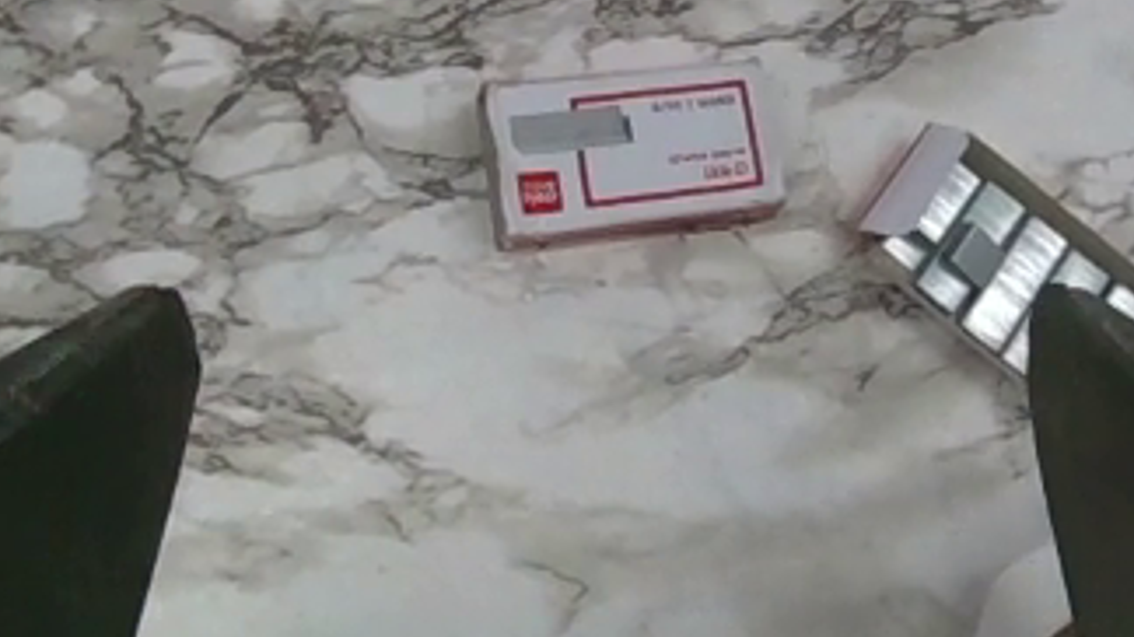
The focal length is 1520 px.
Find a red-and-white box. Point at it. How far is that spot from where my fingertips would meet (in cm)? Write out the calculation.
Where the fingertips would meet: at (604, 322), depth ~ 14.9 cm
Red-and-white box: at (638, 148), depth ~ 35.7 cm
Ahead = object depth - fingertip depth = 35.7 - 14.9 = 20.8 cm
Right of the fingertips ~ -0.2 cm
Down from the fingertips ~ -1.4 cm
Straight-line distance = sqrt(ahead**2 + right**2 + down**2) = sqrt(20.8**2 + (-0.2)**2 + (-1.4)**2) = 20.8 cm
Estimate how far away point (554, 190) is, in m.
0.351
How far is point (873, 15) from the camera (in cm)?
39.5
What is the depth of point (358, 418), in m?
0.344
